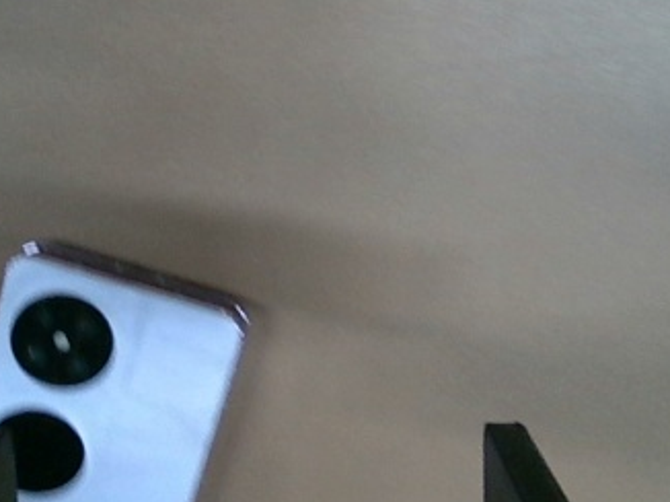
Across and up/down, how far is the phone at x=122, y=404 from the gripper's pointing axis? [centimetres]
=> Aligning the claw with the phone at x=122, y=404 in gripper coordinates takes 4.5 centimetres to the left and 2.9 centimetres down.
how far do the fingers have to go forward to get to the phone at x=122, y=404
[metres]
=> Depth-wise, along the approach, the phone at x=122, y=404 lies in front of the fingers by 0.080 metres.
